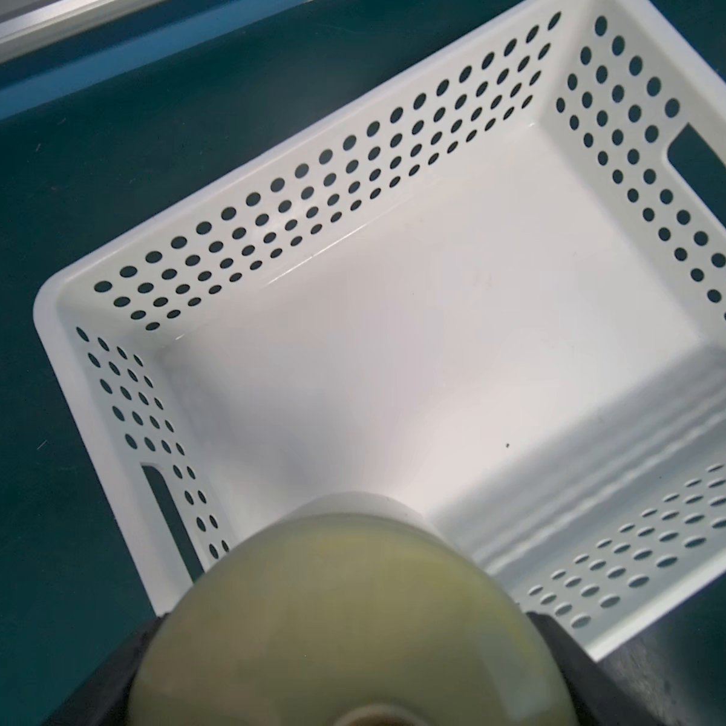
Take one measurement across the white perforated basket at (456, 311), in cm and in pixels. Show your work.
Physical size ≈ 25.2 cm
Edge pixels: (341, 109), (642, 627)
Apparent size = √((642 − 341)² + (627 − 109)²) = 599 px
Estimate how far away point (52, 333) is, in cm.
18.8
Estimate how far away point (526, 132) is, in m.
0.28
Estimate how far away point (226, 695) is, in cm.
6.1
